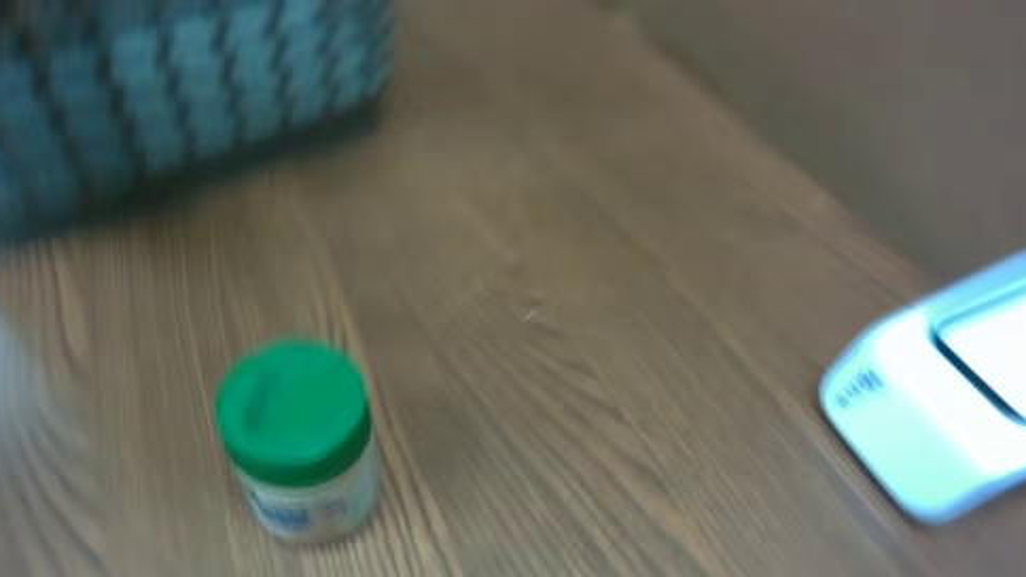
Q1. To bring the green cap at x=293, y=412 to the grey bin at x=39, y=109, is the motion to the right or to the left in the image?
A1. left

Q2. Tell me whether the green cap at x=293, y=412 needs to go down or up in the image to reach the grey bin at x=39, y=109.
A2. up

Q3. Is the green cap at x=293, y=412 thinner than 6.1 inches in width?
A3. yes

